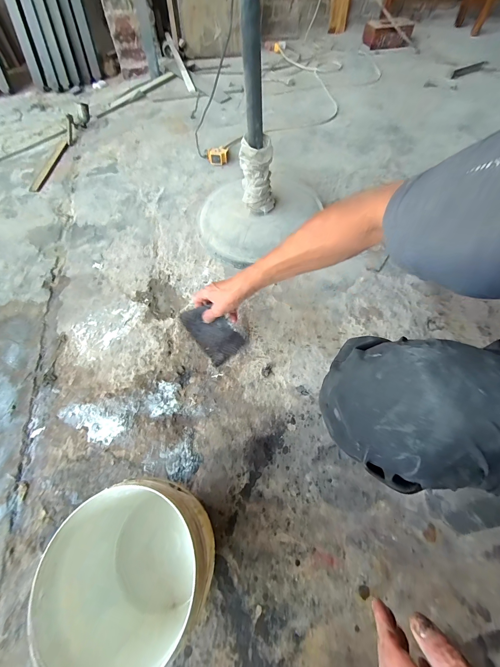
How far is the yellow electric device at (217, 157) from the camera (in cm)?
102.2
